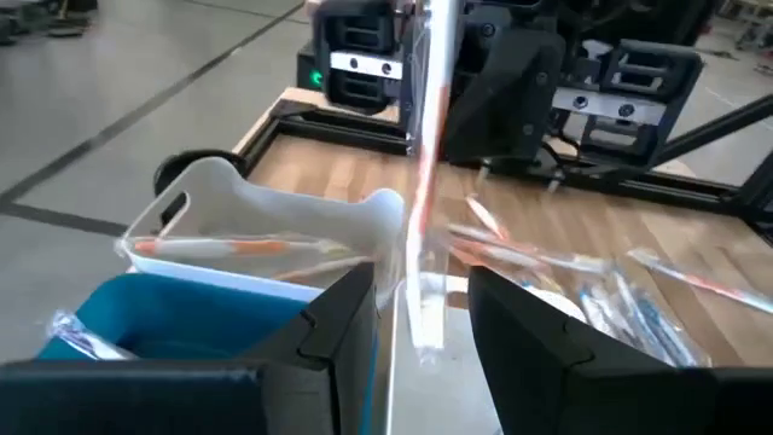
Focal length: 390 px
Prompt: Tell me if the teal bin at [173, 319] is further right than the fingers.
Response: No.

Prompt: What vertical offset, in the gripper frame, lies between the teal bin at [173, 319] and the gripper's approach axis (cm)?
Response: Target offset 11.3 cm down.

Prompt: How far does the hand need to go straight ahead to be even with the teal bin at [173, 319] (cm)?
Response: 14.9 cm along the approach axis.

